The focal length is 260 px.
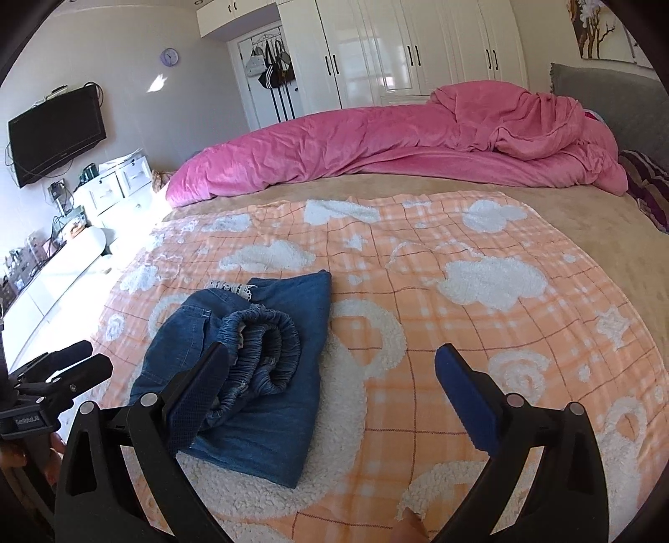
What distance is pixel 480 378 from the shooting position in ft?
0.239

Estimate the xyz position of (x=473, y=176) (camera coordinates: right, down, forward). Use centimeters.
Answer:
(34.8, -24.3, 53.0)

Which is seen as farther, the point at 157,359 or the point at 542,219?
the point at 542,219

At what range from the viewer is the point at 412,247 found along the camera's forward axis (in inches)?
13.46

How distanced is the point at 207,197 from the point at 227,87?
8.876 feet

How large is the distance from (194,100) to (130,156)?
129.1 centimetres

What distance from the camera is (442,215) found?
402 millimetres

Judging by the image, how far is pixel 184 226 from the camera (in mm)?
626

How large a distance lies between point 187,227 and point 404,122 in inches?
26.77

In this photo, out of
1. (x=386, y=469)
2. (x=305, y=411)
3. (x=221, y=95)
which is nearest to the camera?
(x=386, y=469)

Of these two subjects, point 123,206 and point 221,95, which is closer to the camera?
point 123,206

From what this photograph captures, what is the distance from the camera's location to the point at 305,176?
727 mm

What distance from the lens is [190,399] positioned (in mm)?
70

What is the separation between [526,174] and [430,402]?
24.14 inches

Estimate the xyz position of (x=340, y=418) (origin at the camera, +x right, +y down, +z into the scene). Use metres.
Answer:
(0.006, 0.116, 0.184)

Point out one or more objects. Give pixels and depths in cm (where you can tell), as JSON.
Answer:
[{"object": "bed", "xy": [564, 200]}, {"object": "television", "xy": [56, 134]}, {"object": "elastic waistband", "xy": [268, 350], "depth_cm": 21.8}]

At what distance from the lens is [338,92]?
2042 mm

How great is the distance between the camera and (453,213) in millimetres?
402
